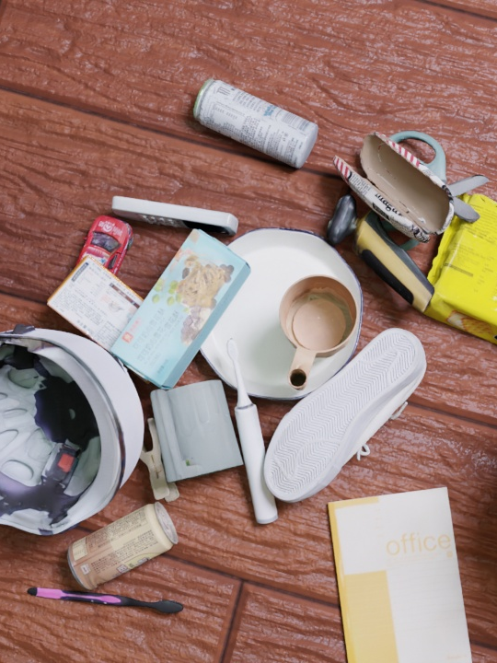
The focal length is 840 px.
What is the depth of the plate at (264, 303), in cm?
101.3
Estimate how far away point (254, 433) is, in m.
0.964
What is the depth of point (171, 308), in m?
0.942
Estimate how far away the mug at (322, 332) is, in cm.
93.4
